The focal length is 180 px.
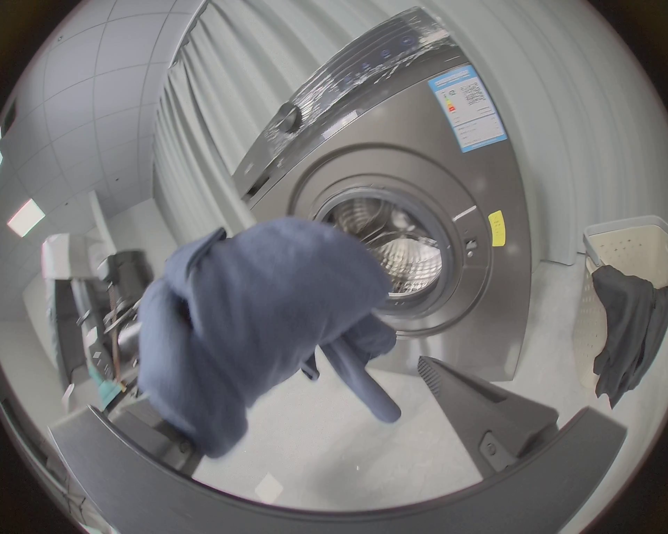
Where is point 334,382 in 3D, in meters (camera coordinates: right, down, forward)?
(0.000, 0.483, 0.673)

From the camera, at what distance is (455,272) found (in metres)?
0.287

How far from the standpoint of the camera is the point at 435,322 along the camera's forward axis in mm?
368

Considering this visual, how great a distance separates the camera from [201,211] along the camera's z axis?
1.361 meters

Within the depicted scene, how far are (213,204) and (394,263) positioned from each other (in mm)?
1365

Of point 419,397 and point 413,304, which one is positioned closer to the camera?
point 413,304

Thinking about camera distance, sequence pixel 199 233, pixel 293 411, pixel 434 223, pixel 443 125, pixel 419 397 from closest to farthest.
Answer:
1. pixel 443 125
2. pixel 434 223
3. pixel 419 397
4. pixel 293 411
5. pixel 199 233

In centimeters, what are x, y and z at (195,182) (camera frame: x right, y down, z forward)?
(-117.1, -70.6, 119.4)

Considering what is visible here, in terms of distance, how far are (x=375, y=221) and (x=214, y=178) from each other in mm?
1304

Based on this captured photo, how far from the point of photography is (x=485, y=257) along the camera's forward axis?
24.3 cm

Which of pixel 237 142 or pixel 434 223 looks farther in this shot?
pixel 237 142

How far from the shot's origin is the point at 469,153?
0.182 m

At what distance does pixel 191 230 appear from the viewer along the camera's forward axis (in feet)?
5.724

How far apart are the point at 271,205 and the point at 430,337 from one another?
51.4 centimetres

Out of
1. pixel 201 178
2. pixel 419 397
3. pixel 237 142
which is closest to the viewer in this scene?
pixel 419 397

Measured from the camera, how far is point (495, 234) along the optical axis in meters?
0.215

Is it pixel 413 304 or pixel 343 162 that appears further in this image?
pixel 413 304

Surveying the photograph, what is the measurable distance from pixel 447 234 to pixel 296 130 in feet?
1.047

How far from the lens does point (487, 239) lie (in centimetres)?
22.8

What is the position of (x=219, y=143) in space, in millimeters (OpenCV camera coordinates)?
(-840, -897, 1016)

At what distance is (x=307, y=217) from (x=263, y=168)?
0.153 m

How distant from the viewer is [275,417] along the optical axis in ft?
1.999

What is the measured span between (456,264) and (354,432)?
58.0 cm
